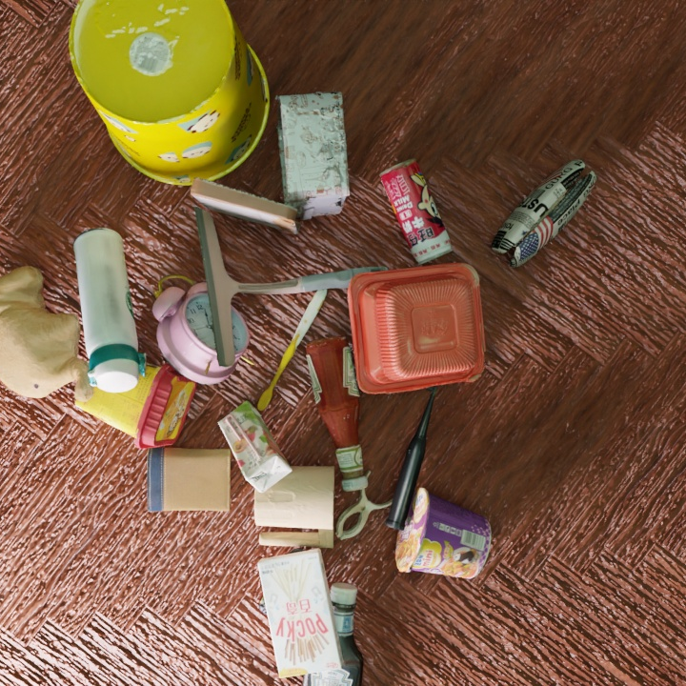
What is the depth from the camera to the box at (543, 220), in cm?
115.6
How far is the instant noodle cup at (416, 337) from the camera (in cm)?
114.5
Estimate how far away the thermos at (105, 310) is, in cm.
112.3
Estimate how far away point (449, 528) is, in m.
1.104
